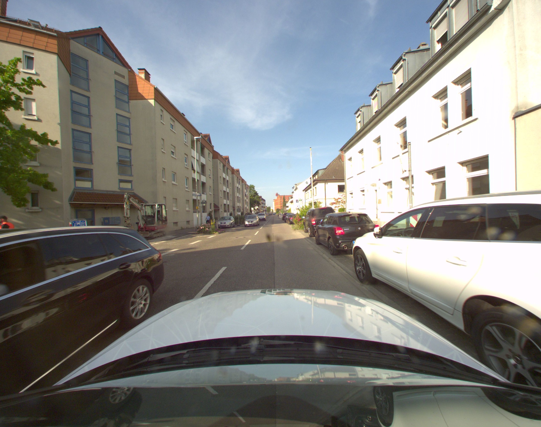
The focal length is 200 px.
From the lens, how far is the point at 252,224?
82.7 ft

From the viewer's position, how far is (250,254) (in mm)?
7588

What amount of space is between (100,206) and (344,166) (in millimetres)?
21528

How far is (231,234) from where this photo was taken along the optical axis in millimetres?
15427

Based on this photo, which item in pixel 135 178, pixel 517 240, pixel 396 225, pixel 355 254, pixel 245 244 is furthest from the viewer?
pixel 135 178

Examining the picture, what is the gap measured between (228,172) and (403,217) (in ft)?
153

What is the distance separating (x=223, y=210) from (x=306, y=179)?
1161 inches

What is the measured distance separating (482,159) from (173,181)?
2331cm

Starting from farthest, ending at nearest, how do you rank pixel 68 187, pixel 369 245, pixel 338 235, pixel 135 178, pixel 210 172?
pixel 210 172, pixel 135 178, pixel 68 187, pixel 338 235, pixel 369 245

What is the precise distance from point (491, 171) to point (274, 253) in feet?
25.5

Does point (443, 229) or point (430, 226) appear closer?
point (443, 229)

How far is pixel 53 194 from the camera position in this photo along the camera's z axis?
41.7 ft

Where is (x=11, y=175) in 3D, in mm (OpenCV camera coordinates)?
(-12250, -1717, 9428)

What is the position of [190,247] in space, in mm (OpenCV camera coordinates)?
(-4066, 1674, 9802)

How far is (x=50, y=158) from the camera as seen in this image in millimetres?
12655

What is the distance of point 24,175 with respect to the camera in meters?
9.51

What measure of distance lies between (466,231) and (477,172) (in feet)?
26.1

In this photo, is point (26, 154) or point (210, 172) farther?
point (210, 172)

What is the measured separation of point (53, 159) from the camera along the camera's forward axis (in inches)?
499

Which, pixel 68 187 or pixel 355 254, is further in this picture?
pixel 68 187

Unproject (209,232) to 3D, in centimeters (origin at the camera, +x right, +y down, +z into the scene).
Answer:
(-549, 169, 1721)

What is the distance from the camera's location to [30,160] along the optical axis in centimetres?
1112

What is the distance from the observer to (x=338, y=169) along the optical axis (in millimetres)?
36870
